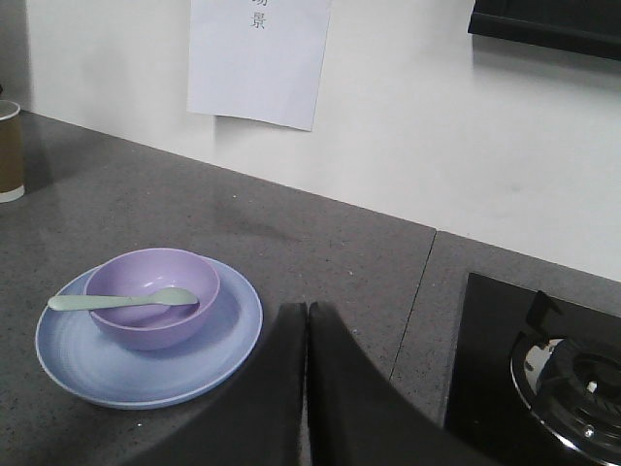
What's the 3D distance the spot at pixel (260, 269) to the spot at pixel (491, 175)? Round it.
=> Straight-line distance, the spot at pixel (260, 269) to the spot at pixel (491, 175): 37 cm.
What distance separates the spot at pixel (537, 78) from the camera? Round it.
=> The distance from the camera to the spot at pixel (537, 78) is 63 cm.
Camera-to-spot at pixel (587, 125) range? Round it.
=> From the look of it, the spot at pixel (587, 125) is 64 cm from the camera.
In this picture, how far from the camera is the spot at pixel (507, 430)? Round it.
=> The camera is separated from the spot at pixel (507, 430) by 46 cm.
does the spot at pixel (432, 330) sit closer to the lens than the spot at pixel (491, 175) does
Write 1 for yes and 0 for no.
=> 1
camera to the spot at pixel (420, 251) distance pls
Round it.
=> The spot at pixel (420, 251) lies at roughly 72 cm from the camera.
Check: the spot at pixel (260, 269) nearer than 100 cm to camera? Write 1 for yes and 0 for no.
=> 1
